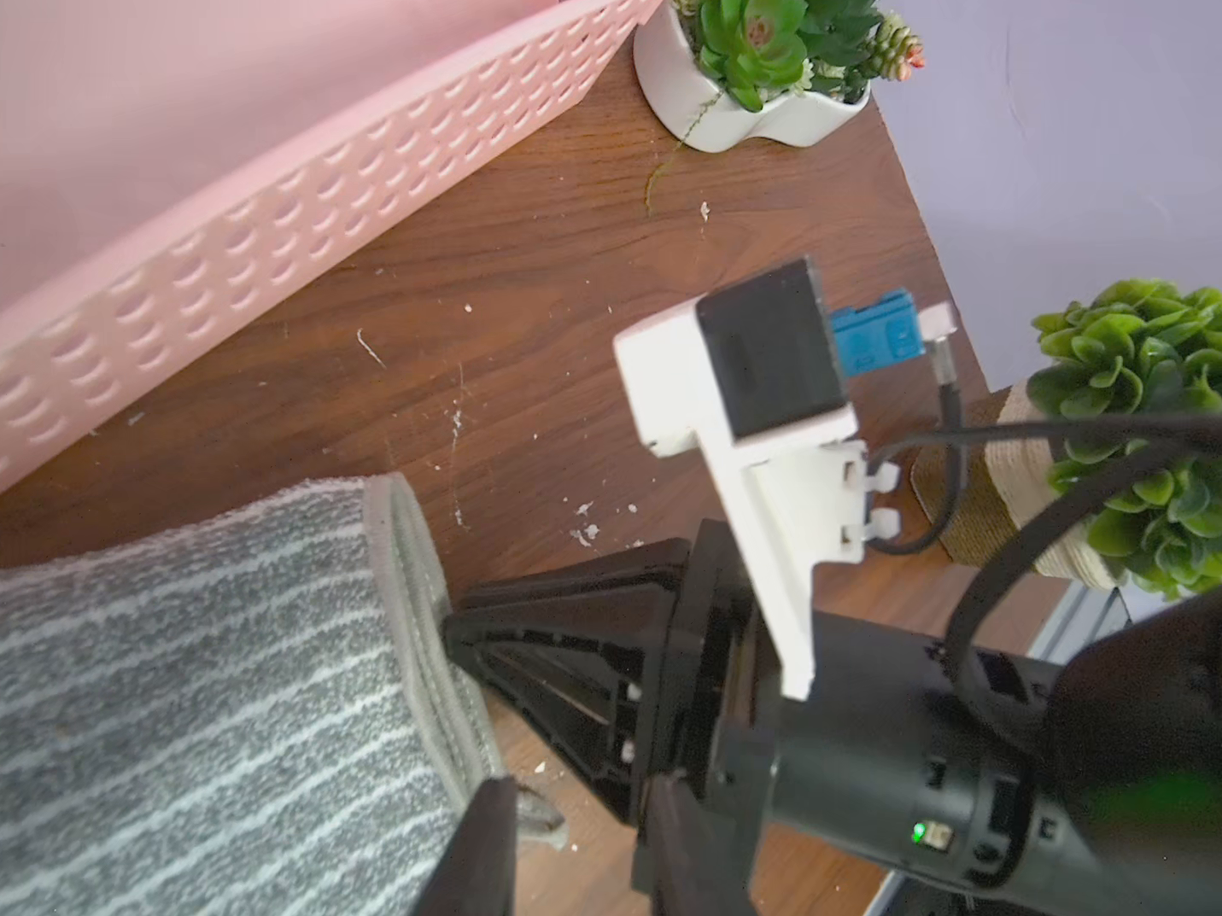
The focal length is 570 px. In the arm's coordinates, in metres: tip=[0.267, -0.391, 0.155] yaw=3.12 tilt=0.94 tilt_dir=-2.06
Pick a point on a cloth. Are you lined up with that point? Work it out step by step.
Cloth: pixel (192, 732)
Going straight down, the gripper lands at: (407, 712)
Gap right in the image ≈ -0.055 m
Gap up in the image ≈ -0.002 m
Image right, in the arm's axes = (cos(yaw), sin(yaw)) = (cos(3.12), sin(3.12)) = (-1.000, 0.022)
Image up, in the arm's axes = (-sin(yaw), cos(yaw)) = (-0.022, -1.000)
Move = gap right × image right + gap up × image up = -0.055 × (-1.000, 0.022) + (-0.002) × (-0.022, -1.000) = (0.055, 0.001) m
Goal = tip + move = (0.267, -0.391) + (0.055, 0.001) = (0.322, -0.390) m
Length of the move = √(0.055² + 0.001²) = 0.055 m
Lined up (within 0.02 m)? 0.055 ≥ 0.02, so no
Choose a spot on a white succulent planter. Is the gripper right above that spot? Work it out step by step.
White succulent planter: pixel (727, 119)
Going straight down, the gripper lands at: (407, 712)
Gap right in the image ≈ 0.133 m
Gap up in the image ≈ 0.260 m
Image right, in the arm's axes = (cos(yaw), sin(yaw)) = (cos(3.12), sin(3.12)) = (-1.000, 0.022)
Image up, in the arm's axes = (-sin(yaw), cos(yaw)) = (-0.022, -1.000)
Move = gap right × image right + gap up × image up = 0.133 × (-1.000, 0.022) + 0.260 × (-0.022, -1.000) = (-0.139, -0.257) m
Goal = tip + move = (0.267, -0.391) + (-0.139, -0.257) = (0.128, -0.648) m
Length of the move = √((-0.139)² + (-0.257)²) = 0.292 m
Lined up (within 0.02 m)? 0.292 ≥ 0.02, so no
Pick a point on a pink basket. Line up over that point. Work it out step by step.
Pink basket: pixel (78, 145)
Going straight down, the gripper lands at: (407, 712)
Gap right in the image ≈ -0.117 m
Gap up in the image ≈ 0.162 m
Image right, in the arm's axes = (cos(yaw), sin(yaw)) = (cos(3.12), sin(3.12)) = (-1.000, 0.022)
Image up, in the arm's axes = (-sin(yaw), cos(yaw)) = (-0.022, -1.000)
Move = gap right × image right + gap up × image up = -0.117 × (-1.000, 0.022) + 0.162 × (-0.022, -1.000) = (0.113, -0.165) m
Goal = tip + move = (0.267, -0.391) + (0.113, -0.165) = (0.380, -0.556) m
Length of the move = √(0.113² + (-0.165)²) = 0.200 m
Already lined up (within 0.02 m)? 0.200 ≥ 0.02, so no
